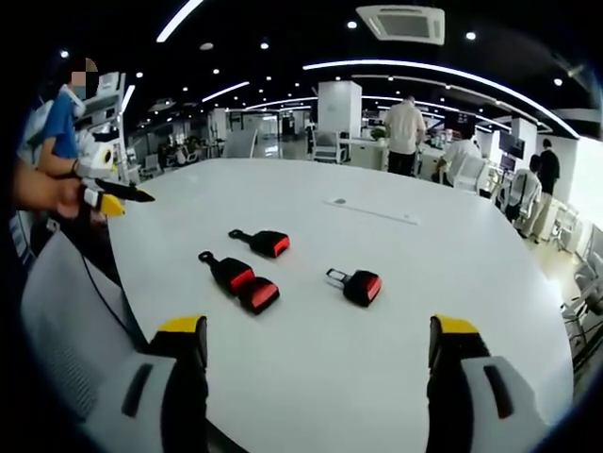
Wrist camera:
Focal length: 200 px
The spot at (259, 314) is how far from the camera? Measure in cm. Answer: 25.9 centimetres
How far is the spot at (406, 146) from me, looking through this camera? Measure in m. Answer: 2.128 metres
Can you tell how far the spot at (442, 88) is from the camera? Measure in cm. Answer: 323.4 centimetres
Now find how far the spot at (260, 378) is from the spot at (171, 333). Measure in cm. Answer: 15.0 centimetres
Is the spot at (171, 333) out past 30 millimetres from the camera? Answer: yes
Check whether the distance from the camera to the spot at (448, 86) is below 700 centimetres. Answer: yes
